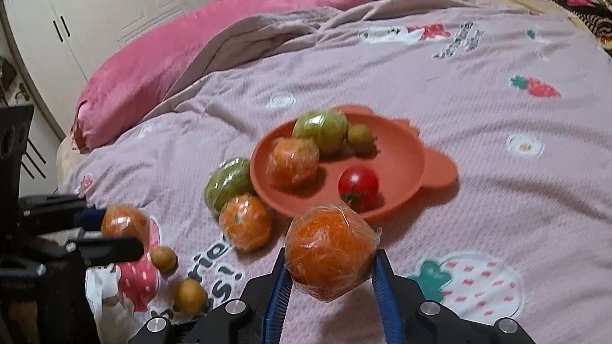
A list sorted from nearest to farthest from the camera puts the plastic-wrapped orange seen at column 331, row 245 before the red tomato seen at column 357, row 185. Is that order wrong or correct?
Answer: correct
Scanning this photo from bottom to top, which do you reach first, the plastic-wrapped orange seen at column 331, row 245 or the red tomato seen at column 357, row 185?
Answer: the plastic-wrapped orange
